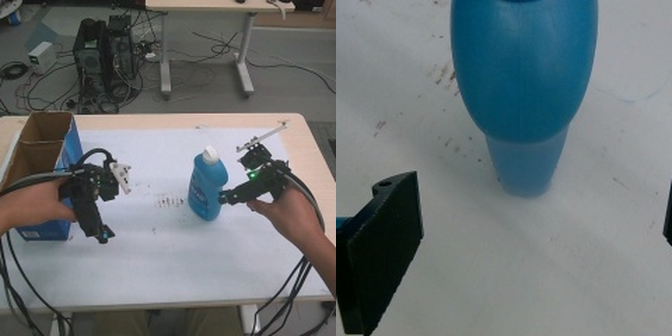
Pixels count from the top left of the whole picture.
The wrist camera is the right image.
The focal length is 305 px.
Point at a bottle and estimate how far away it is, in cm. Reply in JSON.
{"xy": [525, 77], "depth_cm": 9.3}
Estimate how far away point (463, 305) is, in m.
0.228
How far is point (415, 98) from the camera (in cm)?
27.3
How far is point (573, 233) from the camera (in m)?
0.237
